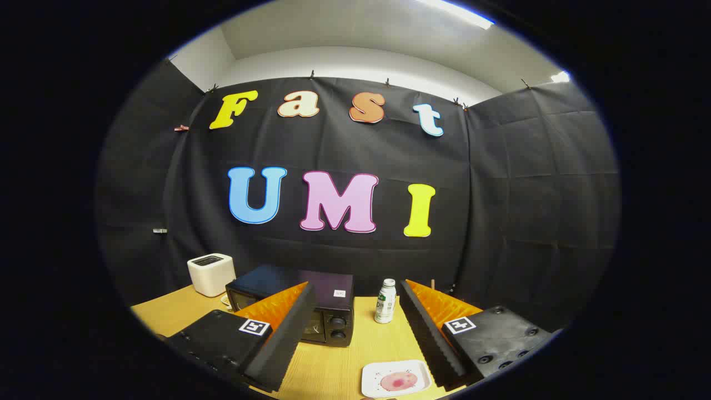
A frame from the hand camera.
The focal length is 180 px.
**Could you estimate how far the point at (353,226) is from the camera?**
0.854 m

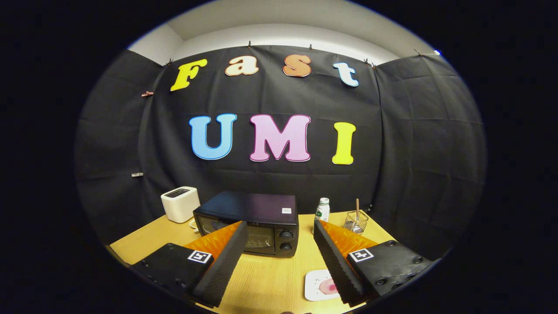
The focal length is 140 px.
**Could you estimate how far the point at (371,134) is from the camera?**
0.884 m

